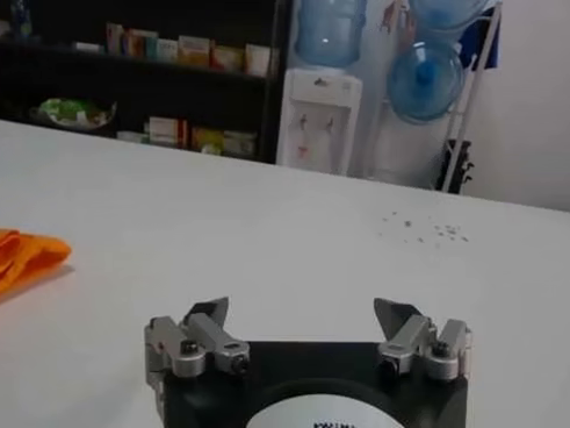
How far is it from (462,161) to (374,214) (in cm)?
141.3

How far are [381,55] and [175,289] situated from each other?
146.7 centimetres

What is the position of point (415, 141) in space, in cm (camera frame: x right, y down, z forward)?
(62.1, -34.6, 181.4)

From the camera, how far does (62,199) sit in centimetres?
44.2

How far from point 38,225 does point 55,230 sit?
22 millimetres

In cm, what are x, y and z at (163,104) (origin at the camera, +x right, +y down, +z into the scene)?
(-60.8, -54.6, 189.2)

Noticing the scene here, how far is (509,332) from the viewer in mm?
316

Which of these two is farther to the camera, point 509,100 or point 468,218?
point 509,100

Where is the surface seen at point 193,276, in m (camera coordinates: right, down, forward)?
(-0.081, 0.055, 0.337)

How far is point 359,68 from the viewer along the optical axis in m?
1.562

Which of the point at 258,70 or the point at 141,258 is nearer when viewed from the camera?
the point at 141,258

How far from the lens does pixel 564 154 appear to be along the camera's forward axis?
176.3cm

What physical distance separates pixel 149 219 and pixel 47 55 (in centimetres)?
194.9

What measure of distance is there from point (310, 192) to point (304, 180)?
0.147 ft

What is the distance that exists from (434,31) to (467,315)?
1.330 metres

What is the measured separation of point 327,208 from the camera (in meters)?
0.509

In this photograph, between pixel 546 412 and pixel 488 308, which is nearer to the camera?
pixel 546 412

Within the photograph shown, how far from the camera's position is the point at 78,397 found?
0.217 metres

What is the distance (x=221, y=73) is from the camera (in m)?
1.589

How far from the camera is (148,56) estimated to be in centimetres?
175.0

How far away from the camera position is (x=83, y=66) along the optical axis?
1.876 meters

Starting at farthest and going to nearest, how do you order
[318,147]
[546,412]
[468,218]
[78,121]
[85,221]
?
[78,121] → [318,147] → [468,218] → [85,221] → [546,412]

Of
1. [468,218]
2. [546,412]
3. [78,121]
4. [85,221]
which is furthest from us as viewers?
[78,121]
